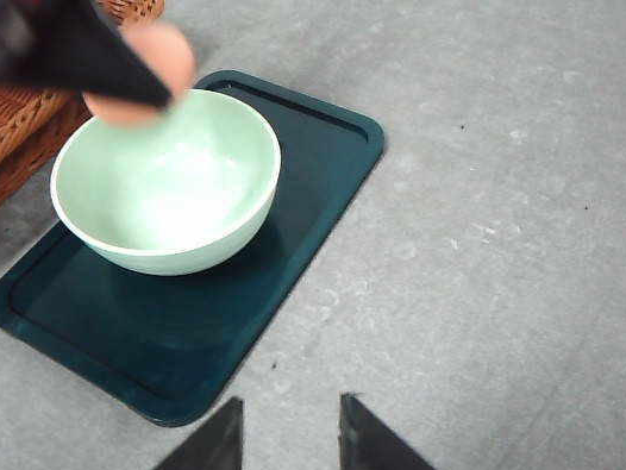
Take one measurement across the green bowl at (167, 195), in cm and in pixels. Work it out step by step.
Physical size: about 12.8 cm
Edges: (61, 219), (280, 155)
Size in the image = sqrt((280 - 61)^2 + (219 - 155)^2) = 228 px
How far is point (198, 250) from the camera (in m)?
0.29
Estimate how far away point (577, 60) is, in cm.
44.9
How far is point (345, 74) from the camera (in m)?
0.45
